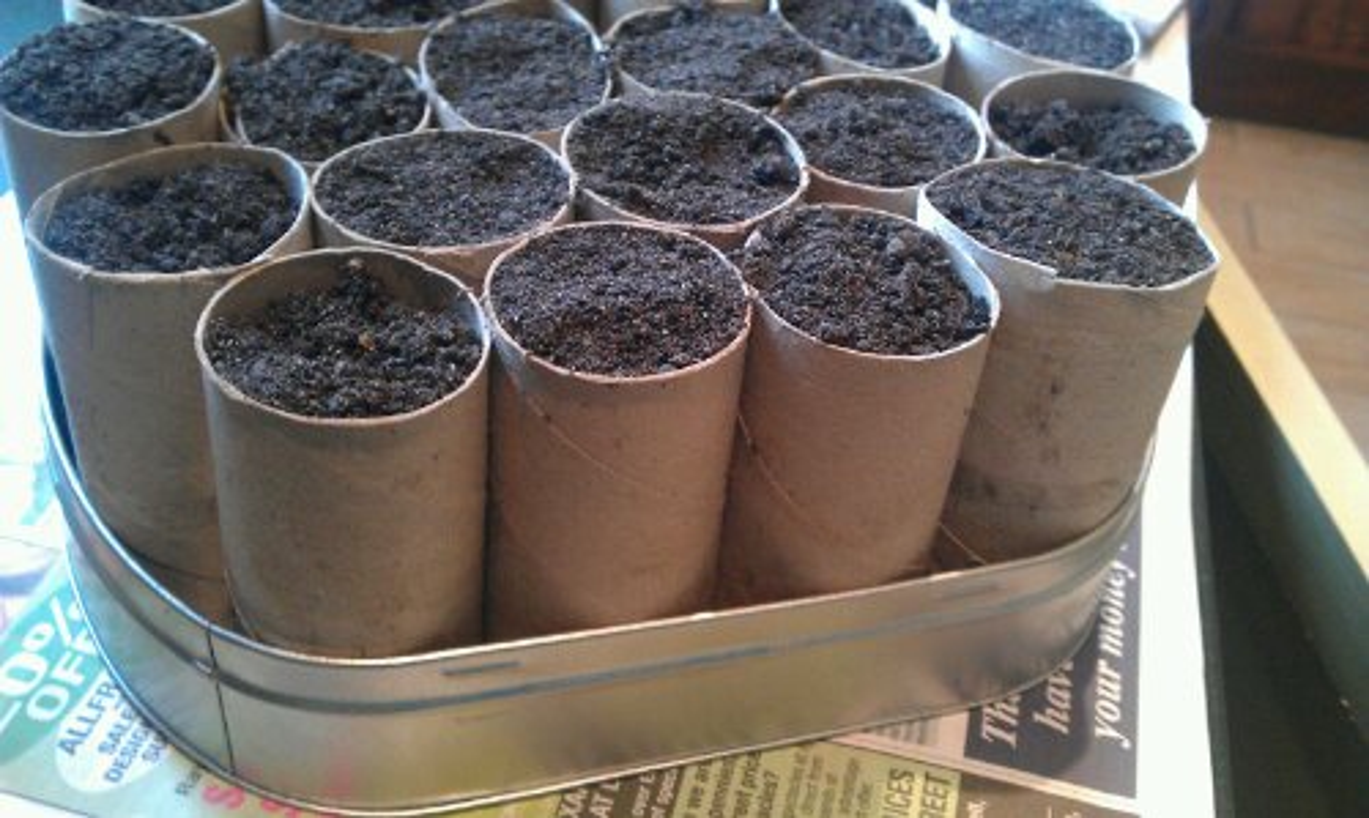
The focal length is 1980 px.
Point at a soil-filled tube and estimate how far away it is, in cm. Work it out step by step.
Position in the image: (146, 348)
Edge pixels: (141, 551), (151, 151)
Size in the image = sqrt((151 - 141)^2 + (551 - 151)^2) = 400 px
True size: about 6.4 cm
Distance = focal length * true size / size in the image = 1980 * 6.4 / 400 = 31.7 cm
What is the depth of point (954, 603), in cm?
33.1
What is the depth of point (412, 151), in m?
0.35
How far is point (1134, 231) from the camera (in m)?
0.34
